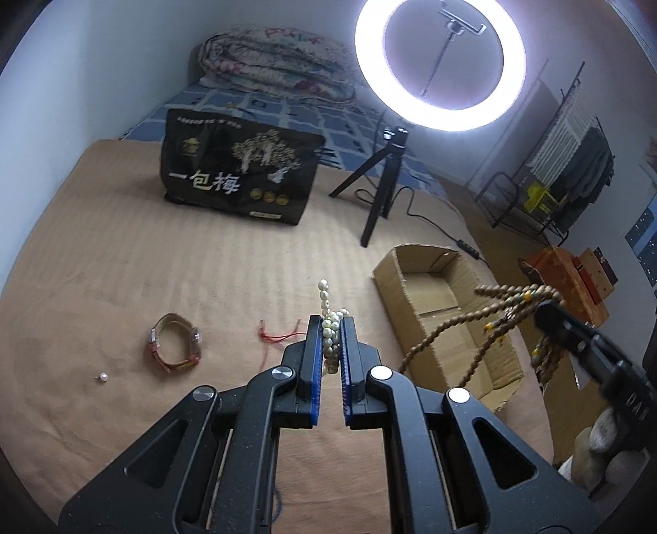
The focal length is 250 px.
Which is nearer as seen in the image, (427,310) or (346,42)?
(427,310)

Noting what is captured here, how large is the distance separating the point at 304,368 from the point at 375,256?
1.153ft

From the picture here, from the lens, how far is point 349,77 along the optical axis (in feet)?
2.83

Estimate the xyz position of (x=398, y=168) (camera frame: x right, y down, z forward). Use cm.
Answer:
(11.8, -15.6, 40.3)

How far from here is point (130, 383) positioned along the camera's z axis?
17.0 cm

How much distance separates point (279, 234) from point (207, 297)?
0.15 metres

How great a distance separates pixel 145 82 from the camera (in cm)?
44.0

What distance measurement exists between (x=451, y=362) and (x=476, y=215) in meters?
1.70

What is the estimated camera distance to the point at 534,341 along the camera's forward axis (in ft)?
3.10

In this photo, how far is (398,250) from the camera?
35.0cm

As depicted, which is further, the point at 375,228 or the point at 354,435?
the point at 375,228

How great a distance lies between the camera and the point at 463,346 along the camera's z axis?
34.5cm

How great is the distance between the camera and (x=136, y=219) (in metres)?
0.29

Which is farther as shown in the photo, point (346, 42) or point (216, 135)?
point (346, 42)

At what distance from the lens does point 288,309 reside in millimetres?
297

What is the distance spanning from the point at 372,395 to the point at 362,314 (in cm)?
26.2

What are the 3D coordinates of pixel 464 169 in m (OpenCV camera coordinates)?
(1.173, -0.778, 1.873)
